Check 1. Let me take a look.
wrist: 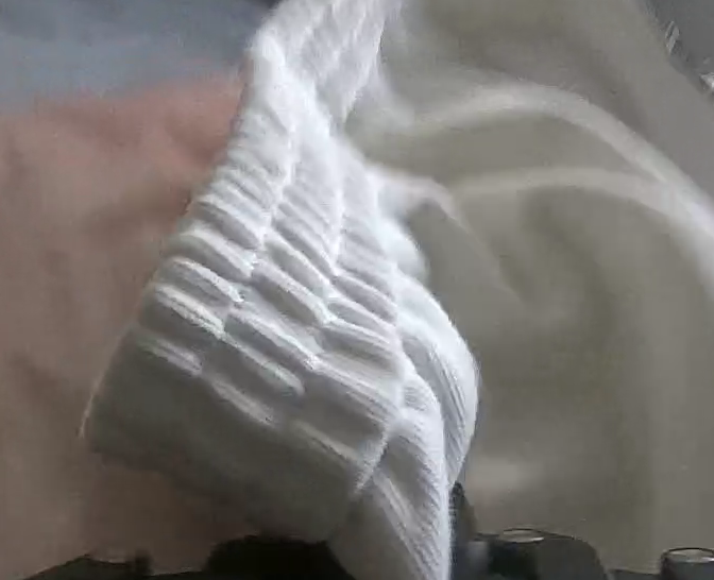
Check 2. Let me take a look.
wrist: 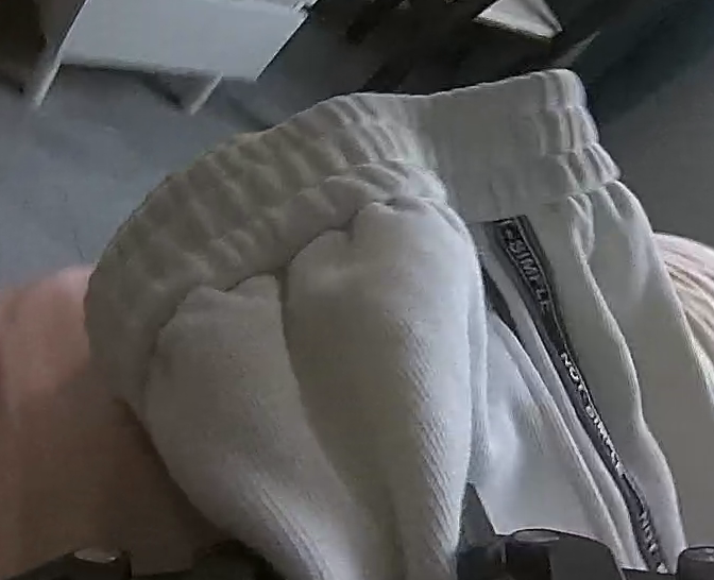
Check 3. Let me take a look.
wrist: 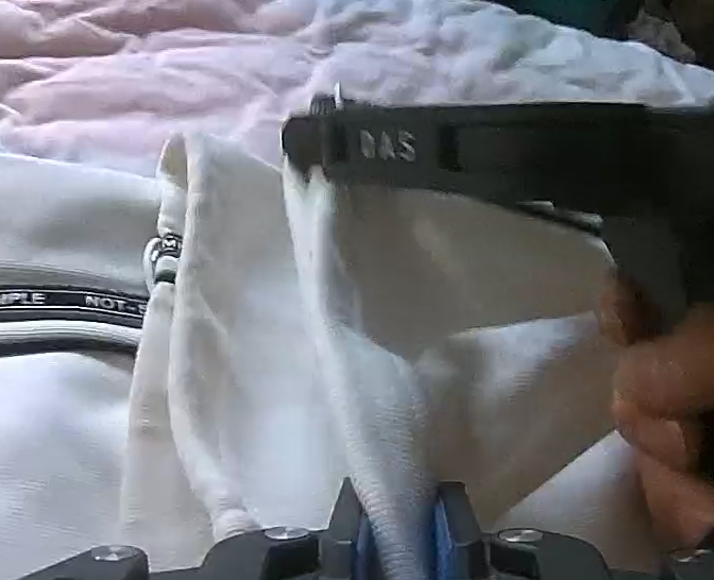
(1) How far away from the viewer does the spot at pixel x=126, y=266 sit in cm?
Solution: 28.3
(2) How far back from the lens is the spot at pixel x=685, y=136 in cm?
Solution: 14.3
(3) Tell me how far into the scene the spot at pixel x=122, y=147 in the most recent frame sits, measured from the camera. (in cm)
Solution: 38.9
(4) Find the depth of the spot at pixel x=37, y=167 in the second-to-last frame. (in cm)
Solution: 104.1
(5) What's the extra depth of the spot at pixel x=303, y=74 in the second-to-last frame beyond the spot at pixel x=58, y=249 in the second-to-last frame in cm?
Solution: 52.5
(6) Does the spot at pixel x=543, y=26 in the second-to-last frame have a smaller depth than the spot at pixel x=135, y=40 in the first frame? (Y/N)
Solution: N.
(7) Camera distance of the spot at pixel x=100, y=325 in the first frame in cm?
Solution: 20.9
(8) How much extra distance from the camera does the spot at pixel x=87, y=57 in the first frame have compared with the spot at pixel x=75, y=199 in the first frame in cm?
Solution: 82.7
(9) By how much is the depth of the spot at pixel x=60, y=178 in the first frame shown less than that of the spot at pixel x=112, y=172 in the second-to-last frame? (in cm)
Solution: 89.3
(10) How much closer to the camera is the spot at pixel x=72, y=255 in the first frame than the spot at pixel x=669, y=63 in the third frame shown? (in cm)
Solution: 55.2
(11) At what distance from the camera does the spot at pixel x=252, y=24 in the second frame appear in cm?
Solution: 115.2
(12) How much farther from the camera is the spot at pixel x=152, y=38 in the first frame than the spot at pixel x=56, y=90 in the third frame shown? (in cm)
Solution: 71.6
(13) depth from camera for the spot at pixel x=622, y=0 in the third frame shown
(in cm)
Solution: 130.2
